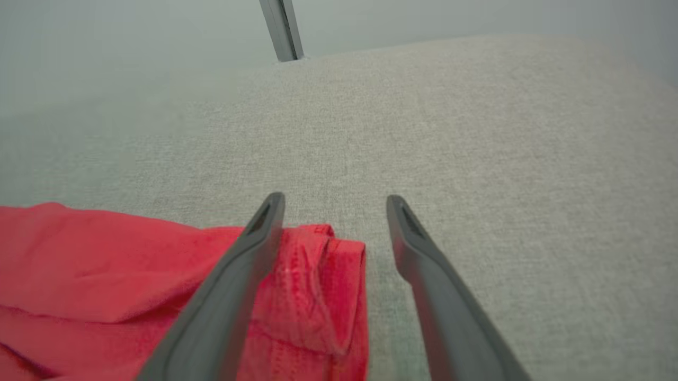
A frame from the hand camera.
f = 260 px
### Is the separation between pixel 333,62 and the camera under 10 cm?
No

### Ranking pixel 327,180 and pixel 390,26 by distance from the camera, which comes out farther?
Pixel 390,26

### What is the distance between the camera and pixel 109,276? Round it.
About 14 cm

